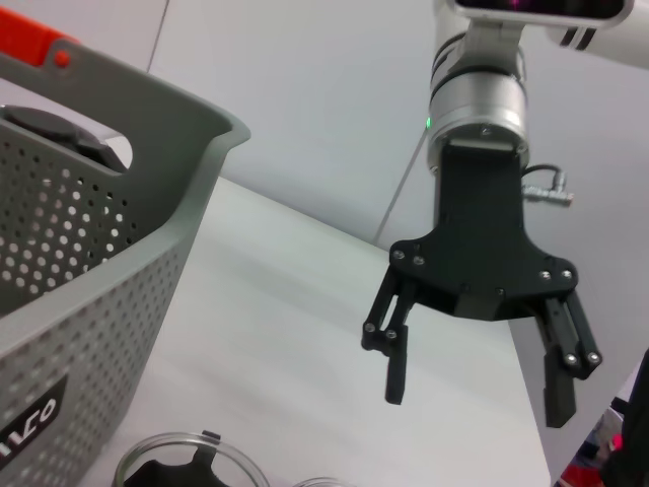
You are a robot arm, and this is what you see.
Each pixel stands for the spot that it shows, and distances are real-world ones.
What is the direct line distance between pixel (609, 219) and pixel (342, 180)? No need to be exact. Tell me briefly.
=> Just about 33 centimeters.
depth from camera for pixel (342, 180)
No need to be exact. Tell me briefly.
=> Looks like 81 centimeters.
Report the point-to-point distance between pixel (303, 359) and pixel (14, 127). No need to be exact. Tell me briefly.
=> About 27 centimeters apart.
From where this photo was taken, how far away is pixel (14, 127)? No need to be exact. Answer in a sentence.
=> It's about 37 centimeters away.
